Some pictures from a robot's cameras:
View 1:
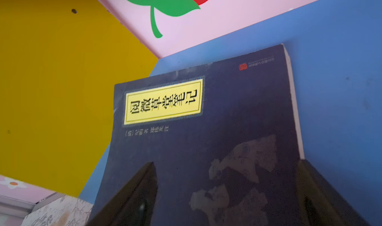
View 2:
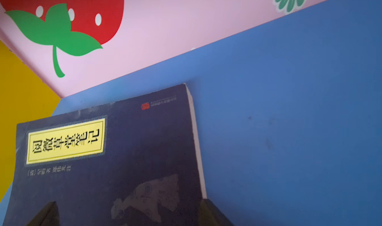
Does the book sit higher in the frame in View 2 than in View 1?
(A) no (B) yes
(A) no
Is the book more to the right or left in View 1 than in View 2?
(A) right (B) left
(A) right
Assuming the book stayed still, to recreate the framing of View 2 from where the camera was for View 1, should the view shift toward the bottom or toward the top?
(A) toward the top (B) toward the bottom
(A) toward the top
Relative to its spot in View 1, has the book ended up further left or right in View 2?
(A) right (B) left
(B) left
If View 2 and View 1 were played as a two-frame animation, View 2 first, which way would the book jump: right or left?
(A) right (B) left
(A) right
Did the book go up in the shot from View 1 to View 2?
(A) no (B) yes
(A) no
